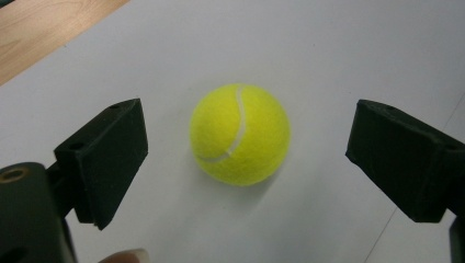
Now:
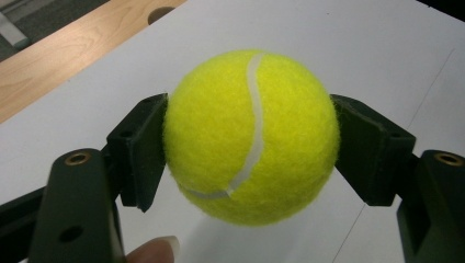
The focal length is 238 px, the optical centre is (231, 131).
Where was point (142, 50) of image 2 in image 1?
[150, 13]
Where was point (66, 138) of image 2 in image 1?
[65, 115]
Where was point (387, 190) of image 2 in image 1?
on the gripper
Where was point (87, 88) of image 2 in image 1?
[87, 56]
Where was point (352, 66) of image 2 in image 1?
[392, 42]
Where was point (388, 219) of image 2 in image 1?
hidden
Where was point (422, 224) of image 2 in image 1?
on the gripper
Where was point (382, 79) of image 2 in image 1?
[424, 59]
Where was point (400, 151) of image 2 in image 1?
on the gripper
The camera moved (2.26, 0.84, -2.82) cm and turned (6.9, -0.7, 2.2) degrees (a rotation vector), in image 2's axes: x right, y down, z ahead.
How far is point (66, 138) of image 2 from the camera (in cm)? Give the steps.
In image 1: (65, 115)
Lens distortion: small
With the camera's turn undone = (65, 115) rotated by (-6.9, 0.7, -2.2) degrees = (69, 150)
Disparity in y = 150 - 138 = 12 px
Pixels from centre = 150 - 131 = 19 px
Depth = (focal length · move down - pixels from centre · move ahead) / disparity = (238 · 0.84 - 19 · (-2.82)) / 12 = (199.92 - (-53.58)) / 12 = 253.5 / 12 = 21.1 cm
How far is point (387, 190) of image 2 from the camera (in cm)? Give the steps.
In image 1: it moves with the camera, so can't triangulate
Depth by eye ≈ 8.2 cm
